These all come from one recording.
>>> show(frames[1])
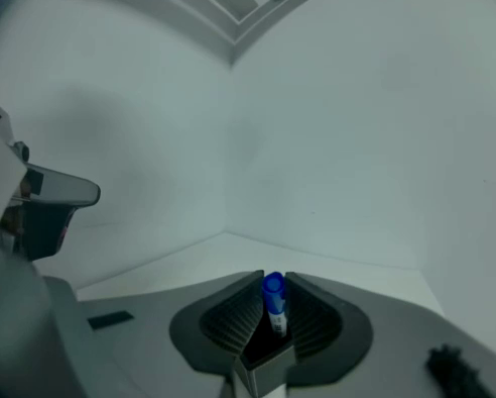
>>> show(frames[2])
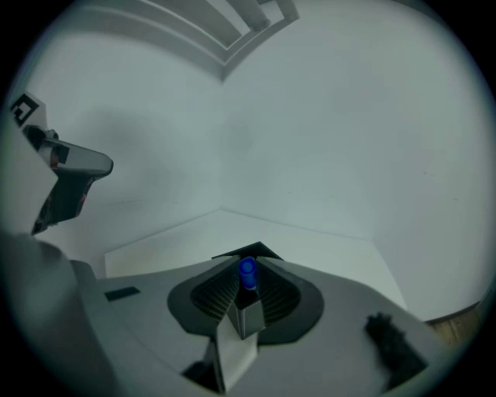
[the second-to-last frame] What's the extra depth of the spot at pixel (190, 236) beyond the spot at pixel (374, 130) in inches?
How much farther the spot at pixel (190, 236) is than the spot at pixel (374, 130) from the camera: 11.2 in.

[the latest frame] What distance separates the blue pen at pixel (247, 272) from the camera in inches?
The image puts the blue pen at pixel (247, 272) at a depth of 3.9 in.

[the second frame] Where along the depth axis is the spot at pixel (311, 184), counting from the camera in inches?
The spot at pixel (311, 184) appears at a camera distance of 17.2 in.

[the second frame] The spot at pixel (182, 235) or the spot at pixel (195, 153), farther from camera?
Seen from the camera, of the spot at pixel (182, 235) and the spot at pixel (195, 153) the further one is the spot at pixel (195, 153).

